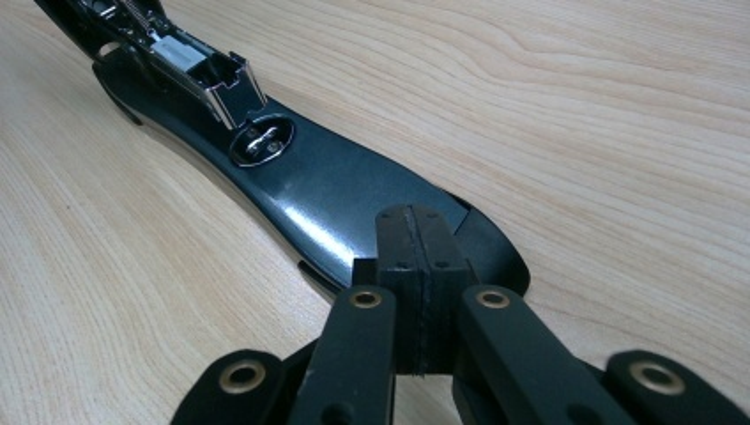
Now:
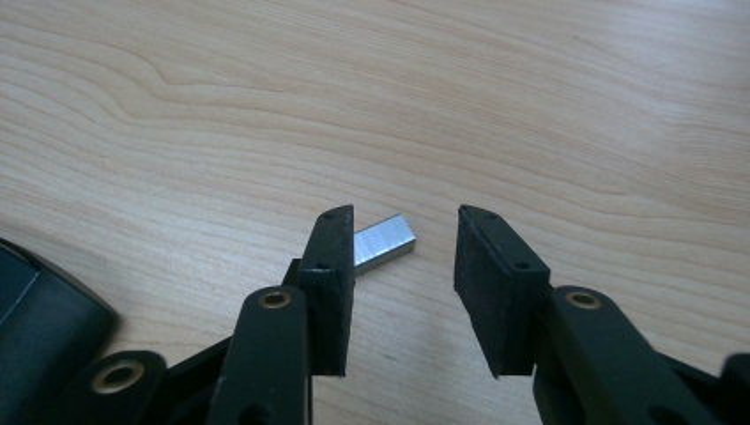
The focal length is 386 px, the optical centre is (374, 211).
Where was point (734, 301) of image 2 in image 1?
out of view
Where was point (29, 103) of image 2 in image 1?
[391, 55]
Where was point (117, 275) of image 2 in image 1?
[504, 228]
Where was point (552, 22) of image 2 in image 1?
out of view
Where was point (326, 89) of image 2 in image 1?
[734, 72]
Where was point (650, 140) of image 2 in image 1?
out of view
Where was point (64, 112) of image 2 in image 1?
[424, 66]
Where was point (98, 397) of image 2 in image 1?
on the gripper
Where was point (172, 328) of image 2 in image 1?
[582, 302]
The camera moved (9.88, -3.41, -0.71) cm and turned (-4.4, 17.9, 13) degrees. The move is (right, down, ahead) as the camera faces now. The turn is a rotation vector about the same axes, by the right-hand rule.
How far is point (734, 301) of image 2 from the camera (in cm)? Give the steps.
In image 1: out of view, so can't triangulate
Depth ~ 14.0 cm
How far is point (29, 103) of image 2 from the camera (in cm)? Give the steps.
In image 1: (391, 55)
Lens distortion: small
With the camera's turn undone = (391, 55) rotated by (4.4, -17.9, -13) degrees = (224, 25)
Disparity in x = 224 - 29 = 195 px
Pixels from centre = 224 - 374 = -150 px
Depth = (focal length * move right - pixels from centre * move ahead) / disparity = (386 * 9.88 - (-150) * (-0.71)) / 195 = (3813.68 - 106.5) / 195 = 3707.18 / 195 = 19.0 cm
